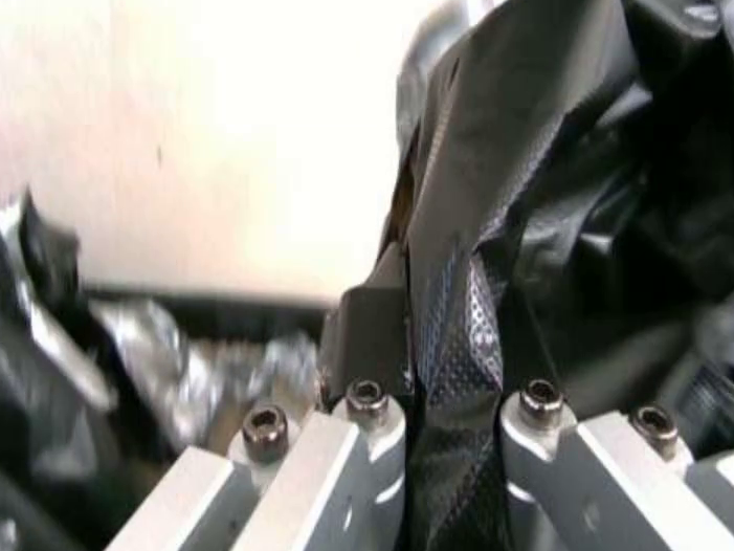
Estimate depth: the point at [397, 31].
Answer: about 15.9 inches
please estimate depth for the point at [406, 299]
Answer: about 4.6 inches
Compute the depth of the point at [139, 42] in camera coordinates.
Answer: about 14.6 inches
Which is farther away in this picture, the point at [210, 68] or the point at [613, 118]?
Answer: the point at [210, 68]
